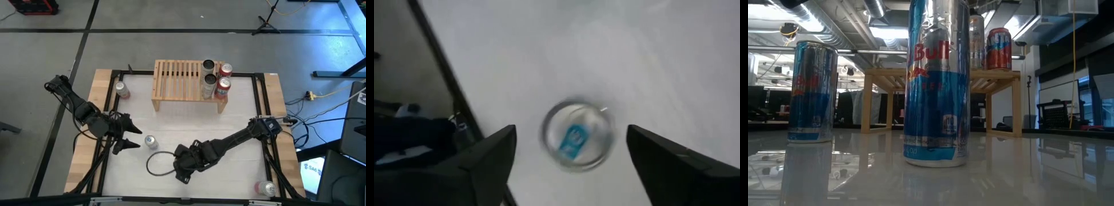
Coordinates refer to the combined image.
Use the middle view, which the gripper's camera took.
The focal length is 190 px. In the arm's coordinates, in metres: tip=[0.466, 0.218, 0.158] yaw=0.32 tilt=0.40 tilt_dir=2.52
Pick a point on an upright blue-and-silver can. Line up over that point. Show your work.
Upright blue-and-silver can: at (575, 135)
Spot straight below the gripper: (591, 111)
Error right in the image ≈ -0.021 m
Error up in the image ≈ -0.035 m
Image right, in the arm's axes = (cos(yaw), sin(yaw)) = (cos(0.32), sin(0.32)) = (0.949, 0.315)
Image up, in the arm's axes = (-sin(yaw), cos(yaw)) = (-0.315, 0.949)
Move = error right * image right + error up * image up = -0.021 * (0.949, 0.315) + (-0.035) * (-0.315, 0.949) = (-0.009, -0.040) m
New position = tip + move = (0.466, 0.218) + (-0.009, -0.040) = (0.457, 0.178) m
Distance to move = sqrt((-0.009)^2 + (-0.040)^2) = 0.041 m
Lined up to begin with (within 0.02 m)? 0.041 >= 0.02, so no
